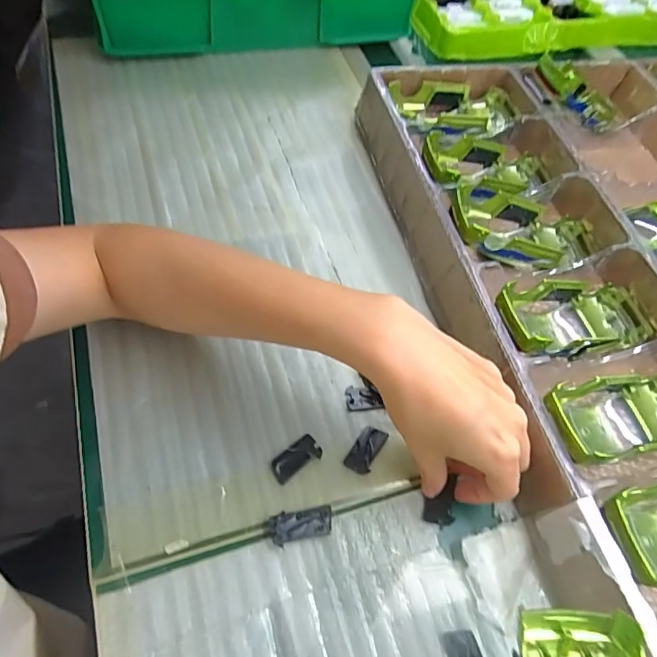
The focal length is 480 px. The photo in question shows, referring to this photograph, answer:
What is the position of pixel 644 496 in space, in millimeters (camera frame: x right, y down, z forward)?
(192, 103, 289)

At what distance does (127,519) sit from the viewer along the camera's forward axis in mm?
278

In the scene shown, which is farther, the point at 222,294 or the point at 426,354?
the point at 222,294

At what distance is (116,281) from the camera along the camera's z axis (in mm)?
292

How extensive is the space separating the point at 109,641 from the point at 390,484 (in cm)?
17.9

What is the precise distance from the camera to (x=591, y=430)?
0.33 metres

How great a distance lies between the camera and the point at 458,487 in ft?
0.98

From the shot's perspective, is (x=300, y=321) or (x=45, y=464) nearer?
(x=300, y=321)

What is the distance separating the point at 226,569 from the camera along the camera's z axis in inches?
10.55

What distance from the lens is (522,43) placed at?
61.2 centimetres

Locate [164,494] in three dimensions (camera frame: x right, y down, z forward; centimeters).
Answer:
(-10.1, 10.2, 28.8)

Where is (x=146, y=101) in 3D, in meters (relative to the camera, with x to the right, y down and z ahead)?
(-0.181, -0.224, 0.481)

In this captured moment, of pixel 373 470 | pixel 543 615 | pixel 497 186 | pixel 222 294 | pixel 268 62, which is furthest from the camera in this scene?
pixel 268 62

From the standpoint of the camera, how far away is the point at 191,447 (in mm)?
305

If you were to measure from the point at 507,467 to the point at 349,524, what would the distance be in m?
0.10

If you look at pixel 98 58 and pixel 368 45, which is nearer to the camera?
pixel 98 58

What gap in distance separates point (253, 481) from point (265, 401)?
0.05 metres

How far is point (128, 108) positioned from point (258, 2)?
0.17 meters

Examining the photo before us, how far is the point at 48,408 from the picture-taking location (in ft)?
3.46

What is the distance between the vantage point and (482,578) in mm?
275

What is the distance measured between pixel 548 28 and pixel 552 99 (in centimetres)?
22.6

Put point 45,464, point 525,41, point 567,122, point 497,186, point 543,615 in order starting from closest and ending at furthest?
1. point 543,615
2. point 497,186
3. point 567,122
4. point 525,41
5. point 45,464

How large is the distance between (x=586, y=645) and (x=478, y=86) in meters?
0.49
